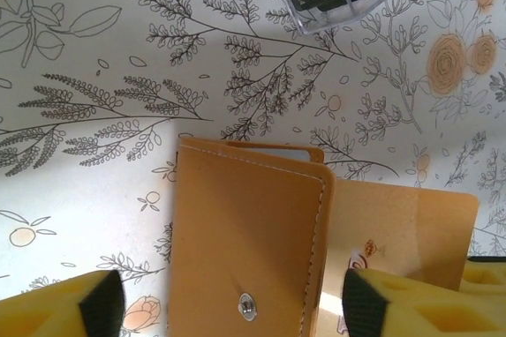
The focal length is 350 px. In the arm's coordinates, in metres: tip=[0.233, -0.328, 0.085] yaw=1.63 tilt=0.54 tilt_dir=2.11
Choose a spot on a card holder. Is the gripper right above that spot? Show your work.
Card holder: at (261, 209)
Spot straight below the gripper: (158, 208)
Error right in the picture ≈ 0.019 m
Error up in the picture ≈ 0.014 m
Picture right, in the arm's axes = (cos(yaw), sin(yaw)) = (cos(1.63), sin(1.63)) = (-0.059, 0.998)
Picture up, in the arm's axes = (-sin(yaw), cos(yaw)) = (-0.998, -0.059)
Move = error right × picture right + error up × picture up = 0.019 × (-0.059, 0.998) + 0.014 × (-0.998, -0.059) = (-0.015, 0.018) m
Target = tip + move = (0.233, -0.328) + (-0.015, 0.018) = (0.218, -0.310) m
Distance to move = √((-0.015)² + 0.018²) = 0.023 m
Lined up (within 0.02 m)? 0.023 ≥ 0.02, so no
